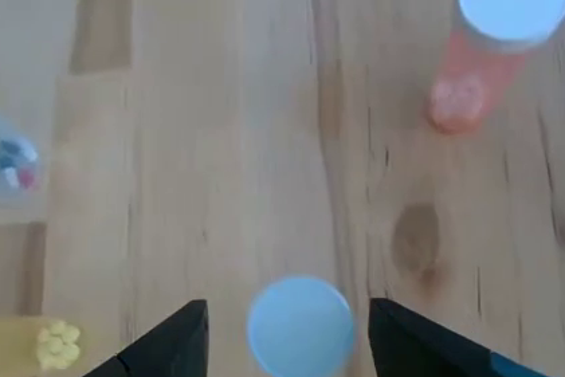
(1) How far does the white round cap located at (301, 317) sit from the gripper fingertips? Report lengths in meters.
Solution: My estimate: 0.004m.
